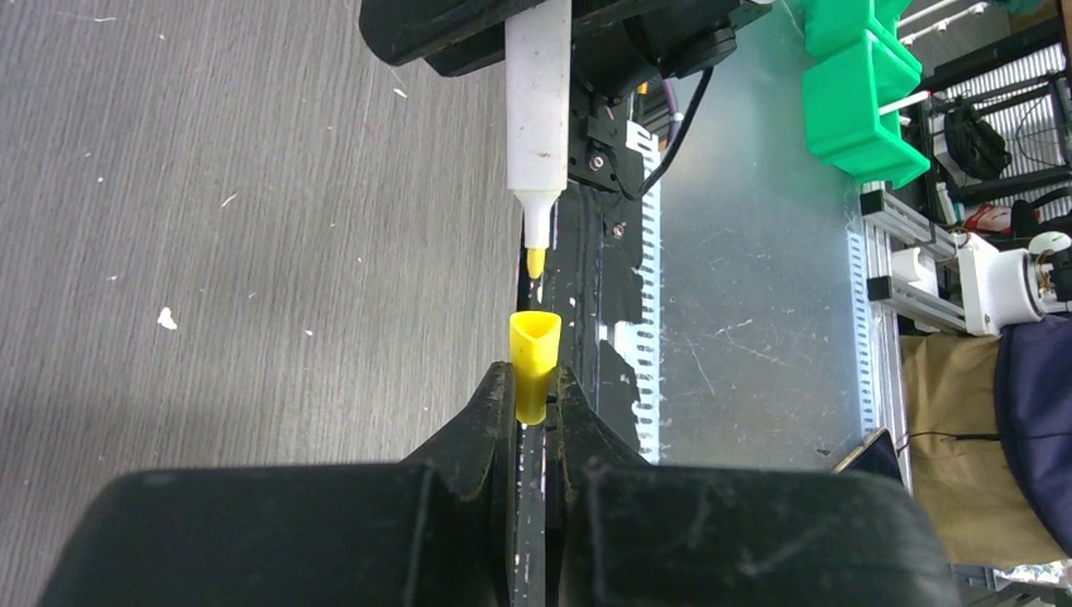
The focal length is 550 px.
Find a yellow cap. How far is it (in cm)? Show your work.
Position in the image: (534, 325)
Edges: (513, 367), (554, 367)
Size in the image = 554 - 513 = 41 px
Physical size ≈ 1.0 cm
Depth = focal length · physical size / size in the image = 550 · 1.0 / 41 = 13.4 cm
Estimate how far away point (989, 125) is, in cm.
297.2
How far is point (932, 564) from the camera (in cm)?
3.2
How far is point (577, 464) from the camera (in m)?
0.078
